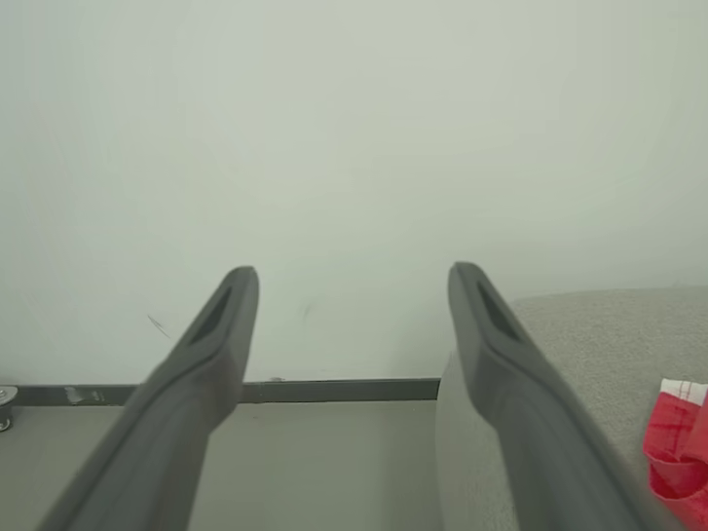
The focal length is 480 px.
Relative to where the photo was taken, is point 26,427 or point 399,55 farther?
point 26,427

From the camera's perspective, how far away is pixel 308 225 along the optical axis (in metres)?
0.718

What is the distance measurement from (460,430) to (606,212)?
16.72 inches

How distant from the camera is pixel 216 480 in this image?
2.368 feet

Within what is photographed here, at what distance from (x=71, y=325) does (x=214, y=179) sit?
1.261 feet

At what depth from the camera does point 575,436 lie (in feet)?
0.231

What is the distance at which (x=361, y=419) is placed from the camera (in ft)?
2.707

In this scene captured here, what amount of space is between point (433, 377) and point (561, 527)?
793 millimetres

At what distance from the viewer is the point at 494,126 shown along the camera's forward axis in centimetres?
64.7

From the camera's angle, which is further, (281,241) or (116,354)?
(116,354)

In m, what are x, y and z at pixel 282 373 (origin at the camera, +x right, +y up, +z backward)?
(-0.124, -0.188, -0.838)

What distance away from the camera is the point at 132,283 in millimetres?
767

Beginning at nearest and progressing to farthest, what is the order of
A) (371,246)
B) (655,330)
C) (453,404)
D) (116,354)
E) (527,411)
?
(527,411) → (655,330) → (453,404) → (371,246) → (116,354)

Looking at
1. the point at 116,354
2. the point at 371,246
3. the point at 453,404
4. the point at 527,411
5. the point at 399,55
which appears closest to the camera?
the point at 527,411

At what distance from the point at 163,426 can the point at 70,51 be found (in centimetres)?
71.6

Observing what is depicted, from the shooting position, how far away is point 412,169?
0.676 metres

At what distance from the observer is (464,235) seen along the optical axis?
71.9cm

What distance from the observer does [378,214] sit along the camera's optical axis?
0.707 m

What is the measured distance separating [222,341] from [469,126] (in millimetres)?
621

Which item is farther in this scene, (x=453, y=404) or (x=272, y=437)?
(x=272, y=437)

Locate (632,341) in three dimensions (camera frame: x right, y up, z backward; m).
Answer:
(0.225, -0.062, -0.403)

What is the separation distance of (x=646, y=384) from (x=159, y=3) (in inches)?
25.73

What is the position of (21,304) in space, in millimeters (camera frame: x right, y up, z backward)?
(-566, -67, -789)
